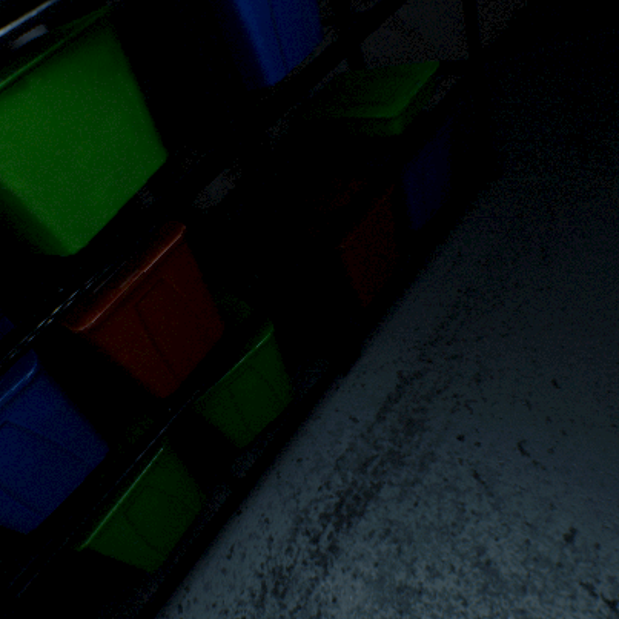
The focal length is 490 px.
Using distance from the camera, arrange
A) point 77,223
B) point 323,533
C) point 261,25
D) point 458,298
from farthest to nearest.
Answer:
point 458,298 > point 323,533 > point 261,25 > point 77,223

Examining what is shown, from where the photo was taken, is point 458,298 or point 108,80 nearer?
point 108,80

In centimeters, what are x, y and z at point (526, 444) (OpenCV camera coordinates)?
(61, 38, 155)

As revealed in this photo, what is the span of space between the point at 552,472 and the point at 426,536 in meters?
0.39

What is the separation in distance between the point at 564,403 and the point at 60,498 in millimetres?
1443

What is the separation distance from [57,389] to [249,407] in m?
0.68

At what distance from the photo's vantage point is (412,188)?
79.3 inches

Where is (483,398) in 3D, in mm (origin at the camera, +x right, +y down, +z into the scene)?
(537, 279, 1681)

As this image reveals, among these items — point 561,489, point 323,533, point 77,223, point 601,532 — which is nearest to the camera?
point 77,223

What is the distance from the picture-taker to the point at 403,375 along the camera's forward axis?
6.00 feet

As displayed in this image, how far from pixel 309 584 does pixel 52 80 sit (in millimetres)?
1450

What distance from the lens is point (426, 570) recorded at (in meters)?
1.40

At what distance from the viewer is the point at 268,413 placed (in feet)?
5.63

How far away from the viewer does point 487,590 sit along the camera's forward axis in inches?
52.5

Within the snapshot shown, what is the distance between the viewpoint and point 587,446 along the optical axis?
1499 mm

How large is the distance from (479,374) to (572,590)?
64 cm

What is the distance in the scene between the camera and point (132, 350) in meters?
1.17

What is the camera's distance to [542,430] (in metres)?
1.56

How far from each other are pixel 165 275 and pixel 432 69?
53.4 inches

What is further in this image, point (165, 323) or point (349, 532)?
point (349, 532)

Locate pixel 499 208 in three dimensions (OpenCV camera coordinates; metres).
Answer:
(0.81, -0.45, 2.26)

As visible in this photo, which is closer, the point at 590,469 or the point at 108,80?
the point at 108,80

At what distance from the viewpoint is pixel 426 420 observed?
1688 millimetres
